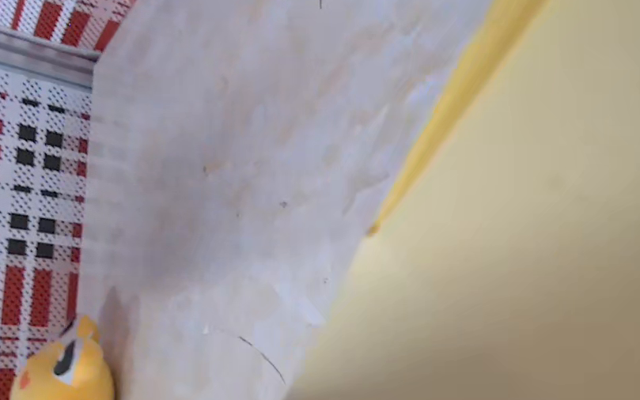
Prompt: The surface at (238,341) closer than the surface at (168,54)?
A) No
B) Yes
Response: B

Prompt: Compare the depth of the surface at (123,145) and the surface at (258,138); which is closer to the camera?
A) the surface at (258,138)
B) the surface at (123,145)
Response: A

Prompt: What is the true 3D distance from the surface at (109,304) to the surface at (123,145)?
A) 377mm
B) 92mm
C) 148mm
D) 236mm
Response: C

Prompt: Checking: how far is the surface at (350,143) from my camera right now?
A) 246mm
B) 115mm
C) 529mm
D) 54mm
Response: A

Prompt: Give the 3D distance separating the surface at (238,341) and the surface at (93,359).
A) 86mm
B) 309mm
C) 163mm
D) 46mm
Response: C

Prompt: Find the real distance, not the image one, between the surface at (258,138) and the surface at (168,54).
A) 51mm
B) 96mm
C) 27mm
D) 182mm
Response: D

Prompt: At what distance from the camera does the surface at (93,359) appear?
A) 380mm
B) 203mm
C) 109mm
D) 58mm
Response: A

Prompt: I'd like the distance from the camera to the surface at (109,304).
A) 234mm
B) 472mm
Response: B

